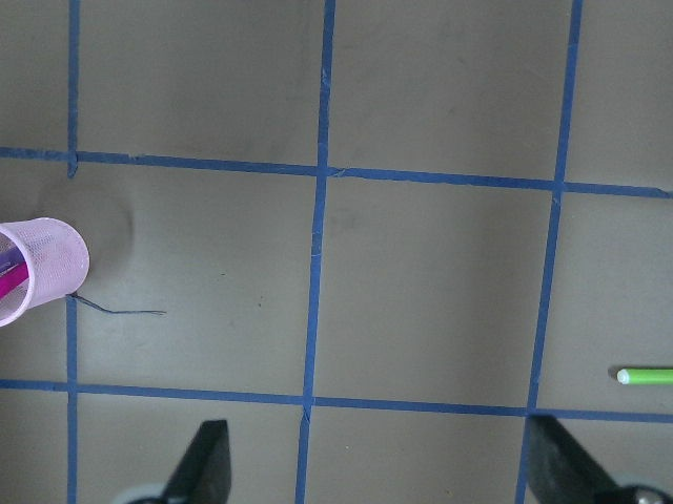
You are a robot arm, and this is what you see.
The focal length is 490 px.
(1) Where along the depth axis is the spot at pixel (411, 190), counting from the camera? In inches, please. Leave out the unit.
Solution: 19.3
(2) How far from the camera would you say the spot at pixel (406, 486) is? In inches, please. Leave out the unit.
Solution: 20.9
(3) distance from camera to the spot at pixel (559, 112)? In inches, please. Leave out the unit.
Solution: 19.0
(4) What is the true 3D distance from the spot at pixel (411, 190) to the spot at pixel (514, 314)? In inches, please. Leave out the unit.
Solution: 6.7
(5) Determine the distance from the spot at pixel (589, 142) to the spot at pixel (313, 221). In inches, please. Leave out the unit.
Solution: 11.3
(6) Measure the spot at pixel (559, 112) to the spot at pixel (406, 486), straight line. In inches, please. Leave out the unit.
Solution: 16.7
